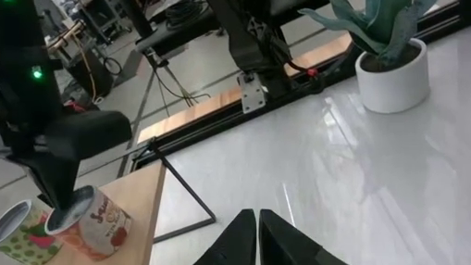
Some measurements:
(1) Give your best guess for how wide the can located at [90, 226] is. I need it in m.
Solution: 0.064
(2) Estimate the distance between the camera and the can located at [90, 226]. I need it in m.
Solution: 0.296
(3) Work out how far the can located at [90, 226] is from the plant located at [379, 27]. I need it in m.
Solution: 0.417
